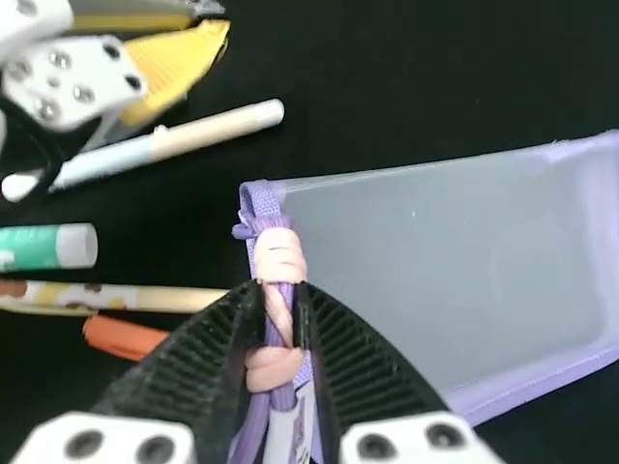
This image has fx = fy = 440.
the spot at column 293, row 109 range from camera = 24.4 centimetres
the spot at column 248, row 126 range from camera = 23.6 centimetres
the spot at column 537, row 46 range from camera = 27.3 centimetres
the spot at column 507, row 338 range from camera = 26.2 centimetres
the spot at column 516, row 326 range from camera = 26.5 centimetres
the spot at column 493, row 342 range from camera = 25.8 centimetres
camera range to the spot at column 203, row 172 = 23.4 centimetres
